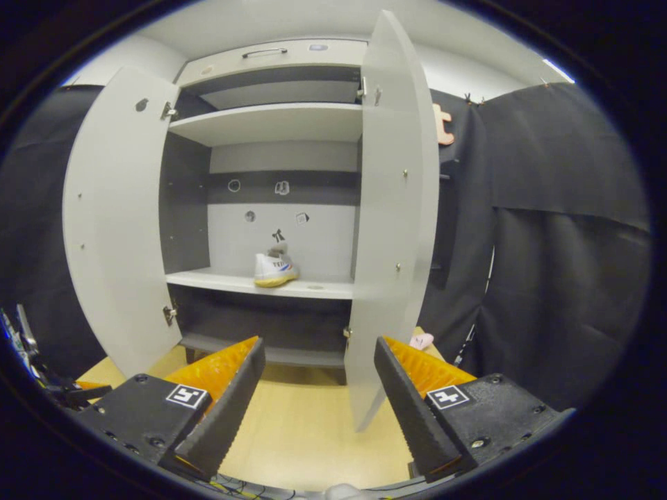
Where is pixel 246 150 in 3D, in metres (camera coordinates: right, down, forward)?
(-0.276, -0.371, 0.614)

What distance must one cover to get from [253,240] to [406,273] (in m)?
0.592

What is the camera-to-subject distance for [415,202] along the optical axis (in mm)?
165

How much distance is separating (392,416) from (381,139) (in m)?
0.630

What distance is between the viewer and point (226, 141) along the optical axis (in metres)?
0.558

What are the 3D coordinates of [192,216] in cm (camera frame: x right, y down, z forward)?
(-41.9, -11.8, 55.9)

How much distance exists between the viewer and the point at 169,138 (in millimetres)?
374

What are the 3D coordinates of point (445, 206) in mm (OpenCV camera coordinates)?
(510, -224, 897)

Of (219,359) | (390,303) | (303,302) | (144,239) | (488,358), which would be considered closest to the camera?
(219,359)

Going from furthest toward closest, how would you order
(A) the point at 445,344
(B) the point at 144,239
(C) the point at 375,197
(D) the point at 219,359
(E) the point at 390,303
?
(A) the point at 445,344 > (B) the point at 144,239 > (C) the point at 375,197 > (E) the point at 390,303 > (D) the point at 219,359

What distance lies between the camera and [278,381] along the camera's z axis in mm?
497

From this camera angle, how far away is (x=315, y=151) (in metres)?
0.623

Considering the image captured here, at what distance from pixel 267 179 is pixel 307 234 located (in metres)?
0.235

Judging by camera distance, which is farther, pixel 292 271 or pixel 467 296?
pixel 467 296

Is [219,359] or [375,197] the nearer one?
[219,359]

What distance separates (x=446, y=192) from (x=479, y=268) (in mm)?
468

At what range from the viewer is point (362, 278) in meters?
0.360

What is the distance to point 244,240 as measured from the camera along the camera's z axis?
0.676 m

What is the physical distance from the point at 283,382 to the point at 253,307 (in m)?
0.312

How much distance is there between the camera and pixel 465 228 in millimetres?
914

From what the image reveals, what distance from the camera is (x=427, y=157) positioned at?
145 millimetres

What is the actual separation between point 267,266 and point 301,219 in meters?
0.285

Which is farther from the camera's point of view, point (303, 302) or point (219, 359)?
point (303, 302)
